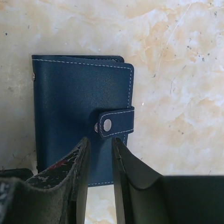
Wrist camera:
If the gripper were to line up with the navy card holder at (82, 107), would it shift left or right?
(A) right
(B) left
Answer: (B) left
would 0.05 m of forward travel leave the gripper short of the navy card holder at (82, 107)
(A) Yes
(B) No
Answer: (B) No
